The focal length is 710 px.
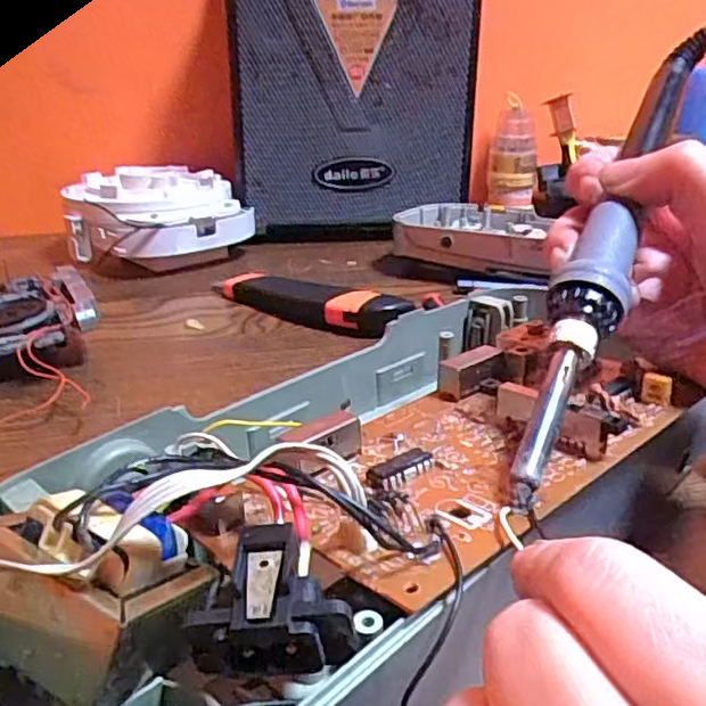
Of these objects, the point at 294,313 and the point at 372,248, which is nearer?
the point at 294,313

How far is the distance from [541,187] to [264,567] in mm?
659

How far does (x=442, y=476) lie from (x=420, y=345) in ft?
0.441

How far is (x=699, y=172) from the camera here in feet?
0.667

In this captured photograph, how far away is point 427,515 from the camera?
17.3cm

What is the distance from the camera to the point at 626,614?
0.099 m

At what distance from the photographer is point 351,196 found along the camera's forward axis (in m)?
0.633

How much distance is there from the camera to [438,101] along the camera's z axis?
646 millimetres

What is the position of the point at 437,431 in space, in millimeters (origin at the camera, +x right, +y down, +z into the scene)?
(26, 24, 215)

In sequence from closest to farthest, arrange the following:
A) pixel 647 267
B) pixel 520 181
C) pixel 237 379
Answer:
pixel 647 267 → pixel 237 379 → pixel 520 181

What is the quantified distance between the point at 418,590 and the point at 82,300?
0.978 ft

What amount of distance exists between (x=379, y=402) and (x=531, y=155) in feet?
1.606

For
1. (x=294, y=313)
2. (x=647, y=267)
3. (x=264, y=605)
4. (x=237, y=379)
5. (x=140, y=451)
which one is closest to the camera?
(x=264, y=605)

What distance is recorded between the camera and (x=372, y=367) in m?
0.301

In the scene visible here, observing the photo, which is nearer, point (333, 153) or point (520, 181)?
point (333, 153)

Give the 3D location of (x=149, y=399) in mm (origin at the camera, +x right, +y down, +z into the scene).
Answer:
(-103, 23, 357)

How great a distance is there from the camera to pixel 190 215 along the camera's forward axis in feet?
1.789

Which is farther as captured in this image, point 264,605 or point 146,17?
point 146,17

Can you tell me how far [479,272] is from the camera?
518 mm

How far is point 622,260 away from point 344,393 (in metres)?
0.127

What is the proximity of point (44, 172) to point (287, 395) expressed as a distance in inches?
21.50

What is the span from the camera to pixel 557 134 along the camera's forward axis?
2.304 ft

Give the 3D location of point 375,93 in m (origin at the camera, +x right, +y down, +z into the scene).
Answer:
(0.019, -0.222, 0.604)
